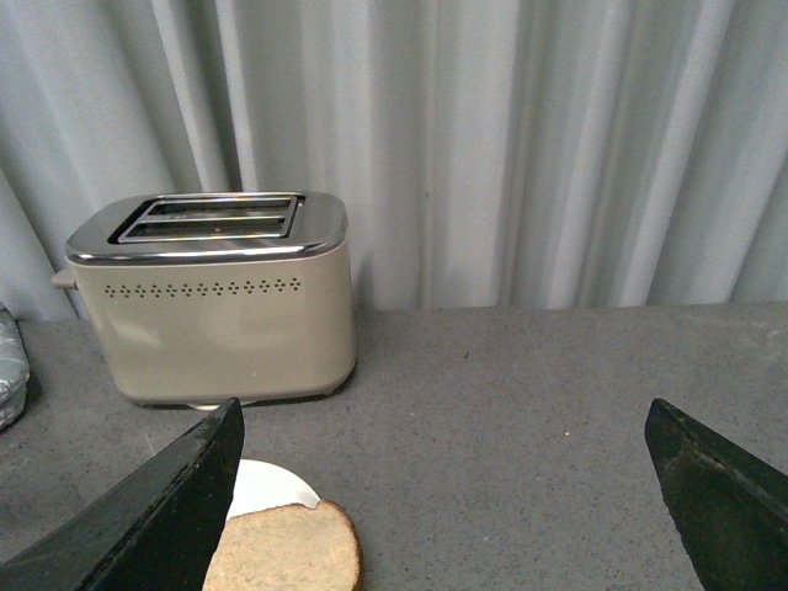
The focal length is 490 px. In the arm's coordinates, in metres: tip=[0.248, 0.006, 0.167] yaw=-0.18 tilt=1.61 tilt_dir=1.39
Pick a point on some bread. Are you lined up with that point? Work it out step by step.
Bread: at (291, 547)
Where the gripper would land, going straight down: below the picture
Gap right in the picture ≈ -0.092 m
Gap up in the picture ≈ 0.151 m
Picture right, in the arm's axes = (cos(yaw), sin(yaw)) = (cos(-0.18), sin(-0.18)) = (0.984, -0.179)
Picture up, in the arm's axes = (-sin(yaw), cos(yaw)) = (0.179, 0.984)
Move = gap right · picture right + gap up · picture up = -0.092 · (0.984, -0.179) + 0.151 · (0.179, 0.984) = (-0.063, 0.165) m
Goal = tip + move = (0.248, 0.006) + (-0.063, 0.165) = (0.185, 0.171) m
Length of the move = √((-0.063)² + 0.165²) = 0.177 m
Lined up (within 0.02 m)? 0.177 ≥ 0.02, so no
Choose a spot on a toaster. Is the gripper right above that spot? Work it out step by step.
Toaster: at (214, 292)
Where the gripper would land, going straight down: below the picture
Gap right in the picture ≈ -0.171 m
Gap up in the picture ≈ 0.305 m
Picture right, in the arm's axes = (cos(yaw), sin(yaw)) = (cos(-0.18), sin(-0.18)) = (0.984, -0.179)
Picture up, in the arm's axes = (-sin(yaw), cos(yaw)) = (0.179, 0.984)
Move = gap right · picture right + gap up · picture up = -0.171 · (0.984, -0.179) + 0.305 · (0.179, 0.984) = (-0.114, 0.331) m
Goal = tip + move = (0.248, 0.006) + (-0.114, 0.331) = (0.134, 0.337) m
Length of the move = √((-0.114)² + 0.331²) = 0.350 m
Lined up (within 0.02 m)? 0.350 ≥ 0.02, so no
